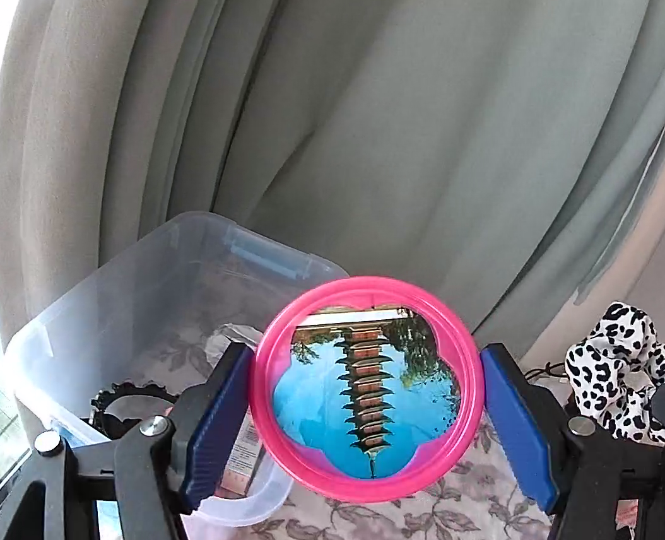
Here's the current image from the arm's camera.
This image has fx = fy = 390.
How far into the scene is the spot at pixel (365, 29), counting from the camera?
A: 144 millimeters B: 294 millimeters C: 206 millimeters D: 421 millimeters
D
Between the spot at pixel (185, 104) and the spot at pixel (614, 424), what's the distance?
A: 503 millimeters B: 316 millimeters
A
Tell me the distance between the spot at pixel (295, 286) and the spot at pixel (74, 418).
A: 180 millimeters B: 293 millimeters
B
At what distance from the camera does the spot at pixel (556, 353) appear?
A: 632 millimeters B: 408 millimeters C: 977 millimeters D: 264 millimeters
A
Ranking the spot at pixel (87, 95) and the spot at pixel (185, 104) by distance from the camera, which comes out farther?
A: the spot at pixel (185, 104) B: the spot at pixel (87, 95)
A
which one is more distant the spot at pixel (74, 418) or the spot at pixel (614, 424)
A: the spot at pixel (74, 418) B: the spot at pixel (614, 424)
A
